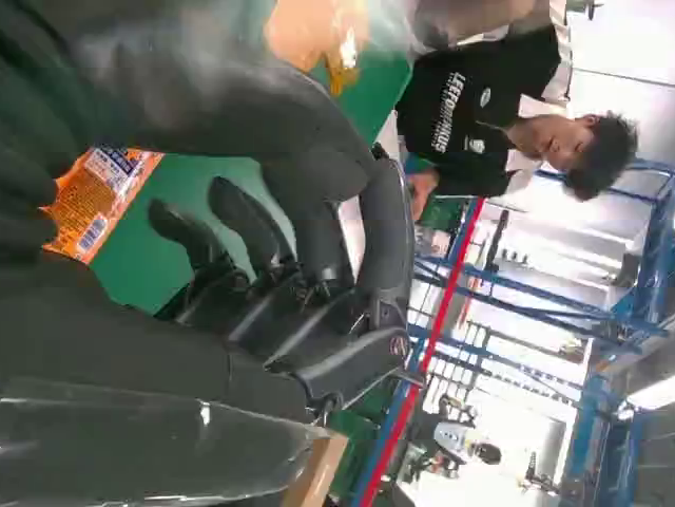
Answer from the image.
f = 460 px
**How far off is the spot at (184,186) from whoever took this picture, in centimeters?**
51.7cm.

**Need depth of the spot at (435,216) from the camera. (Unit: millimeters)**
2753mm.

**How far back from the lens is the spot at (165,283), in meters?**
0.538m.

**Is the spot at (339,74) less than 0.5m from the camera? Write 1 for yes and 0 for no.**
0

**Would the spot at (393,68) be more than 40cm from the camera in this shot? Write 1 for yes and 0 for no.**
1

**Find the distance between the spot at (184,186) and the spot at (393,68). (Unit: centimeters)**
58.3cm.

